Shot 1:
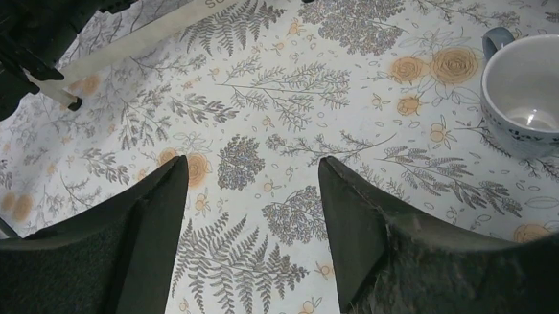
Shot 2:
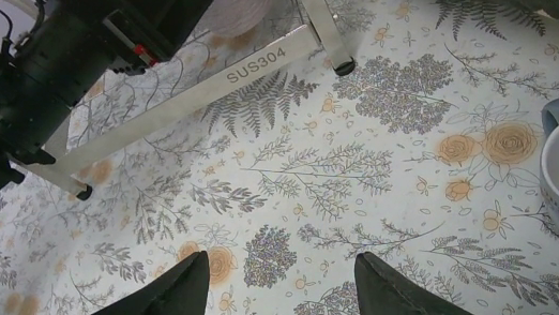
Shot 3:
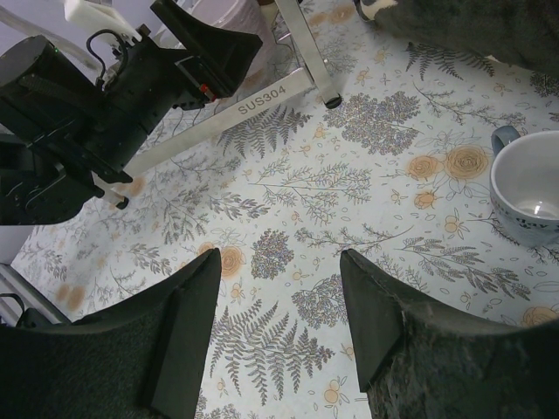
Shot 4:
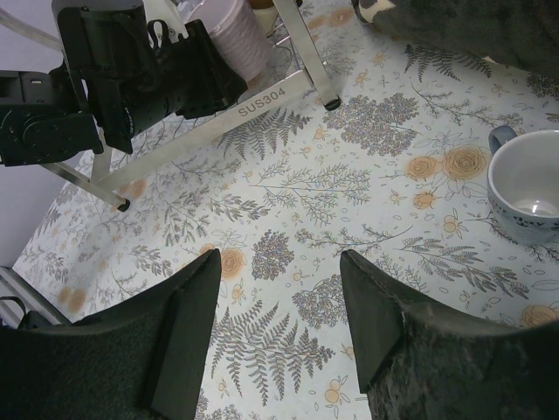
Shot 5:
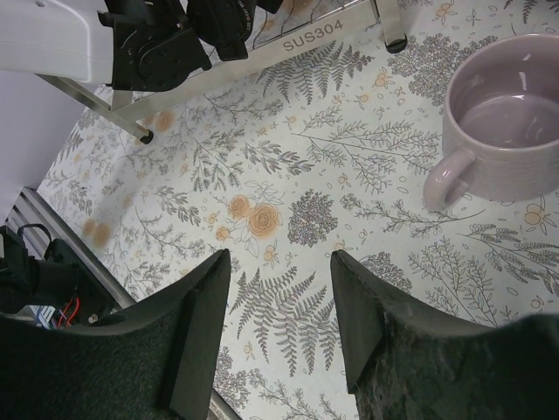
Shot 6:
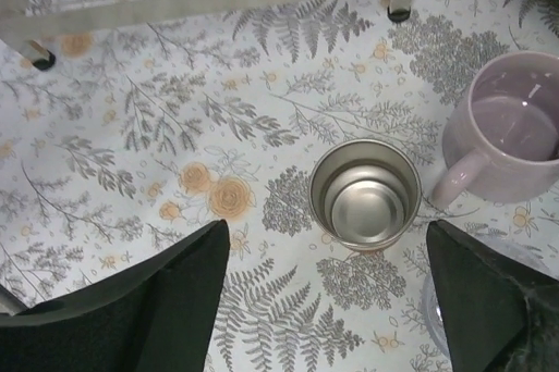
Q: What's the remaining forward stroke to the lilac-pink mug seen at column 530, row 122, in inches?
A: Still 7.6 inches.
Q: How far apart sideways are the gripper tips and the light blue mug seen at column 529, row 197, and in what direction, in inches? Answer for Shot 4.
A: Looks like 8.7 inches to the right.
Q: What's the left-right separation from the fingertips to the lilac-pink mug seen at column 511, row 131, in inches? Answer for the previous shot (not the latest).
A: That's 7.9 inches to the right.
